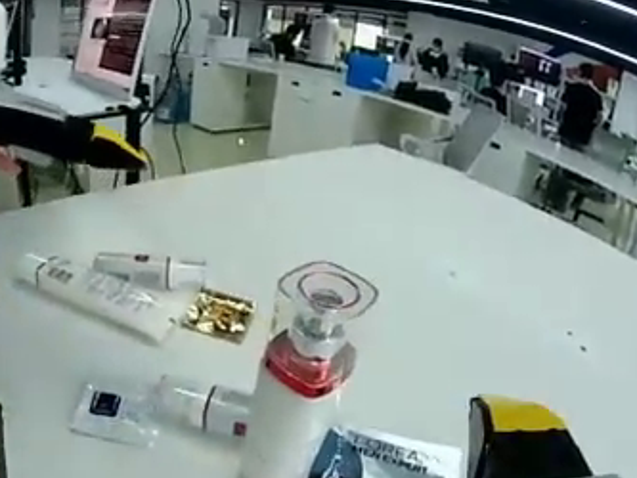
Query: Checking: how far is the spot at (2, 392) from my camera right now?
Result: 231 millimeters
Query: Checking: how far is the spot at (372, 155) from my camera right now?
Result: 1071 millimeters
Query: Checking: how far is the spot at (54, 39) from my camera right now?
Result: 3891 millimeters
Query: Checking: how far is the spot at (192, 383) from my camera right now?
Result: 276 millimeters
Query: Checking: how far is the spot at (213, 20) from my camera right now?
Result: 3660 millimeters
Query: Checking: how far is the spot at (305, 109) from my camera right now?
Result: 2887 millimeters
